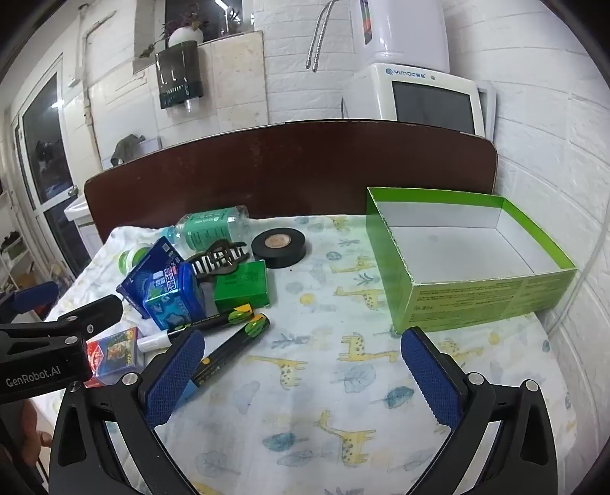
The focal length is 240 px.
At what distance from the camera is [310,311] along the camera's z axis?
0.795 feet

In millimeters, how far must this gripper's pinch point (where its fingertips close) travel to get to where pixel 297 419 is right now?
89

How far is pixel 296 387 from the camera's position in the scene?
0.570 ft

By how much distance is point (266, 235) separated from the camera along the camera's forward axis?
0.340 metres

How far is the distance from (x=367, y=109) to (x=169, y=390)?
0.472 m

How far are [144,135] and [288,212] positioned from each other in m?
0.880

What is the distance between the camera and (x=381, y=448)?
122 millimetres

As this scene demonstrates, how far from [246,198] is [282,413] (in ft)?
1.014

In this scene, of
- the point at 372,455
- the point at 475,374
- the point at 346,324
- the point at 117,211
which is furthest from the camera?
the point at 117,211

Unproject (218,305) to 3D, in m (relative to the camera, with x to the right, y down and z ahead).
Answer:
(-0.092, 0.049, 0.241)

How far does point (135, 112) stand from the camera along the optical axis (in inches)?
25.84

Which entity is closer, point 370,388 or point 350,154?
point 370,388

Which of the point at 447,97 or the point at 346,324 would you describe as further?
the point at 447,97

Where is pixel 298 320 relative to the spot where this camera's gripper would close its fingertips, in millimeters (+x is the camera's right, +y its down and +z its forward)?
(-6, 24, 105)

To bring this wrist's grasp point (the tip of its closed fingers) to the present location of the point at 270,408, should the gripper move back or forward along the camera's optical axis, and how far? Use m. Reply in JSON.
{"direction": "forward", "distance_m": 0.030}

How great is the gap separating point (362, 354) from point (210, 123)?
90.6 centimetres

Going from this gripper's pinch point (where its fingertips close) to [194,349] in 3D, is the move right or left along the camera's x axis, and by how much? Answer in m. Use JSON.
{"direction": "left", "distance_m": 0.050}

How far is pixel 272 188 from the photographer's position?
0.349 m

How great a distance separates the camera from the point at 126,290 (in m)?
0.216

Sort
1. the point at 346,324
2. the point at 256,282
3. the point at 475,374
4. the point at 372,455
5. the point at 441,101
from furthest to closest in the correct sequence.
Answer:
the point at 441,101 > the point at 256,282 > the point at 346,324 > the point at 372,455 > the point at 475,374

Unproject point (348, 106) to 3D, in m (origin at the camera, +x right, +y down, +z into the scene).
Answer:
(0.126, -0.431, 0.550)

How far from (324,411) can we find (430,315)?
0.123 meters

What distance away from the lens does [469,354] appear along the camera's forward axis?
17.1 cm

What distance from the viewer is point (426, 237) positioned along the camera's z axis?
33.2cm

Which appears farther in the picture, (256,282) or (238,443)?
(256,282)

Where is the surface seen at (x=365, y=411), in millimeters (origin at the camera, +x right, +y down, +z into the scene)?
(48, 117, 150)

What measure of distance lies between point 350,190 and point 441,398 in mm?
321
